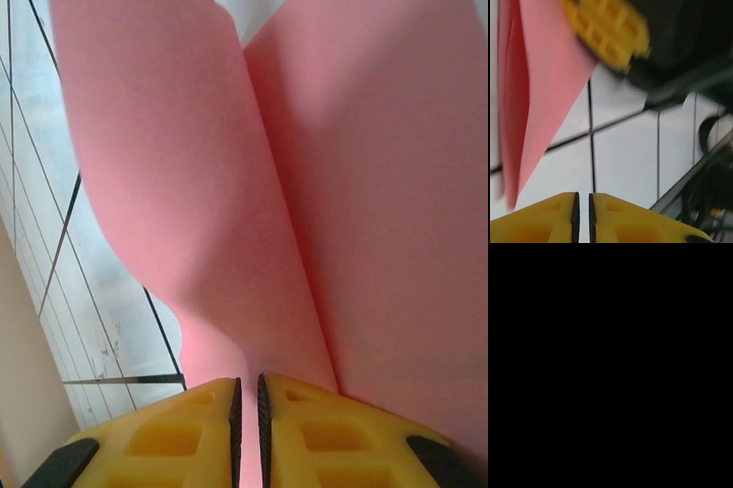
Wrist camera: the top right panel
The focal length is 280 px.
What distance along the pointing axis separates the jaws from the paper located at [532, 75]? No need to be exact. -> 7 cm
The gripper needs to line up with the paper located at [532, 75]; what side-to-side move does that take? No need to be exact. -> Left: 3 cm
